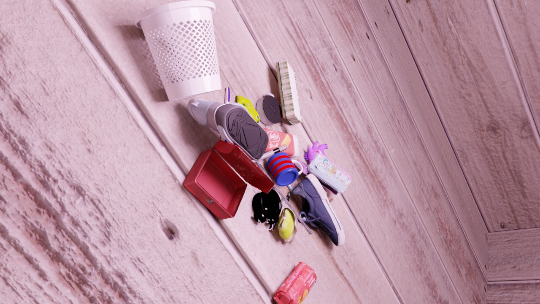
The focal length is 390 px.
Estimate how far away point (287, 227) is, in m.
1.156
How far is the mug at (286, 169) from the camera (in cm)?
119.5
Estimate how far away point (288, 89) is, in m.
1.309
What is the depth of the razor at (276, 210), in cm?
119.1
